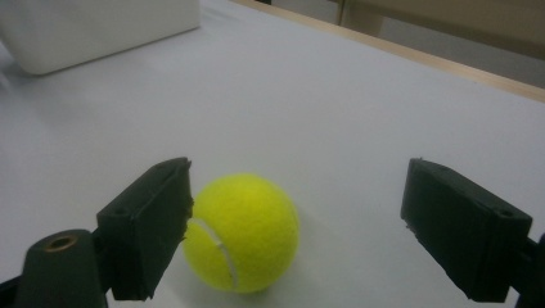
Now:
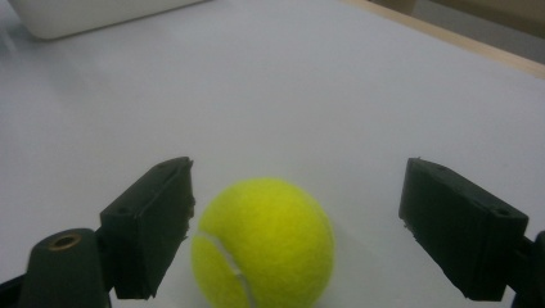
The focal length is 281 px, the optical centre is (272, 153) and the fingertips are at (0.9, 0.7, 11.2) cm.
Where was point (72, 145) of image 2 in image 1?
[65, 162]
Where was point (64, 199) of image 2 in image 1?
[60, 206]
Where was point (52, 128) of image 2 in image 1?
[46, 150]
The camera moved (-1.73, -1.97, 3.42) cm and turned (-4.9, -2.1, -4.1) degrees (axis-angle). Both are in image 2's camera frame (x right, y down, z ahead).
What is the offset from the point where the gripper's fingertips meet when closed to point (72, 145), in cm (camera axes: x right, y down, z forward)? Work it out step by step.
In image 1: (65, 162)
Lens distortion: small
Without the rotation = (65, 162) rotated by (4.9, 2.1, 4.1) degrees = (81, 124)
Parallax in y = 124 - 145 = -21 px
Pixels from centre = 124 - 153 = -29 px
Depth = (focal length · move down - pixels from centre · move ahead) / parallax = (281 · (-1.97) - (-29) · 3.42) / (-21) = (-553.57 - (-99.18)) / (-21) = -454.39 / (-21) = 21.6 cm
Right of the camera ≈ -15.5 cm
Down from the camera ≈ -0.6 cm
Offset = (right, down, depth) - fingertips = (-15.5, -0.6, 21.6) - (0.9, 0.7, 11.2) = (-16.4, -1.3, 10.4) cm
Would the fingertips close on that exact spot? no
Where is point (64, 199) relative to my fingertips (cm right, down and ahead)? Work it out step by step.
In image 1: (60, 206)
Lens distortion: small
Without the rotation = (60, 206) rotated by (4.9, 2.1, 4.1) degrees = (75, 166)
Parallax in y = 166 - 199 = -33 px
Pixels from centre = 166 - 153 = 13 px
Depth = (focal length · move down - pixels from centre · move ahead) / parallax = (281 · (-1.97) - 13 · 3.42) / (-33) = (-553.57 - 44.46) / (-33) = -598.03 / (-33) = 18.1 cm
Right of the camera = (x - centre x) · depth / focal length = (64 - 272) · 18.1 / 281 = -13.4 cm
Down from the camera = (y - centre y) · depth / focal length = (199 - 153) · 18.1 / 281 = 3.0 cm
Offset = (right, down, depth) - fingertips = (-13.4, 3.0, 18.1) - (0.9, 0.7, 11.2) = (-14.3, 2.3, 6.9) cm
Would the fingertips close on that exact spot? no
